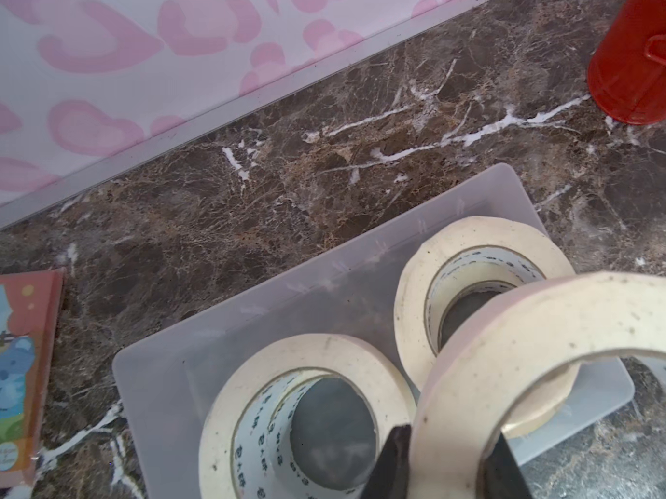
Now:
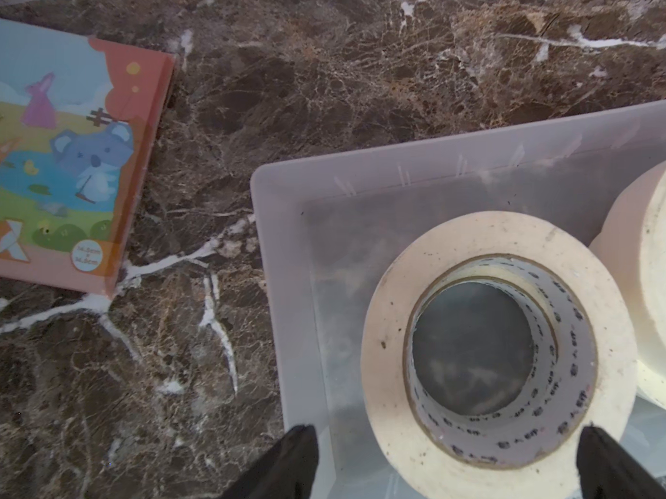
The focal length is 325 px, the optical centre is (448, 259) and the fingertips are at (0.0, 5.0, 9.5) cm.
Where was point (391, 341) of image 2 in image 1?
[220, 463]
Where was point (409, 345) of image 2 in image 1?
[242, 458]
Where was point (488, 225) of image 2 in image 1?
[280, 351]
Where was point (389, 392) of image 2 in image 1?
out of view
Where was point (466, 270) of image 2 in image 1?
[279, 386]
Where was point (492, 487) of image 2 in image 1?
out of view
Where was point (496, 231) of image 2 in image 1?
[287, 353]
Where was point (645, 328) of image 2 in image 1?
[411, 389]
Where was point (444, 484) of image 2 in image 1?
out of view
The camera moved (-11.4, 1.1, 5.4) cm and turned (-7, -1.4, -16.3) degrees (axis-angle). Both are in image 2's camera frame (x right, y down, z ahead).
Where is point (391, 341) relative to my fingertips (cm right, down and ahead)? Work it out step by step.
Same point in image 1: (220, 463)
Lens distortion: small
With the camera's turn undone = (220, 463) rotated by (7, 1.4, 16.3) degrees = (204, 345)
Disparity in x = 204 - 391 = -187 px
Pixels from centre = 204 - 448 = -244 px
Depth = (focal length × move right - pixels from centre × move ahead) / disparity = (325 × (-11.4) - (-244) × 5.4) / (-187) = (-3705 - (-1317.6)) / (-187) = -2387.4 / (-187) = 12.8 cm
Right of the camera ≈ -2.2 cm
Down from the camera ≈ 3.0 cm
From the fingertips = (right, down, depth) - fingertips = (-2.2, 3.0, 12.8) - (0.0, 5.0, 9.5) = (-2.2, -2.0, 3.3) cm
If I closed now, would that point be between the fingertips? no
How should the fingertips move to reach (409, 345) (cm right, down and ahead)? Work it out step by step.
Same point in image 1: (242, 458)
Lens distortion: small
With the camera's turn undone = (242, 458) rotated by (7, 1.4, 16.3) degrees = (225, 346)
Disparity in x = 225 - 409 = -184 px
Pixels from centre = 225 - 448 = -223 px
Depth = (focal length × move right - pixels from centre × move ahead) / disparity = (325 × (-11.4) - (-223) × 5.4) / (-184) = (-3705 - (-1204.2)) / (-184) = -2500.8 / (-184) = 13.6 cm
Right of the camera ≈ -1.6 cm
Down from the camera ≈ 3.4 cm
From the fingertips = (right, down, depth) - fingertips = (-1.6, 3.4, 13.6) - (0.0, 5.0, 9.5) = (-1.6, -1.6, 4.1) cm
If I closed now, would that point be between the fingertips? no
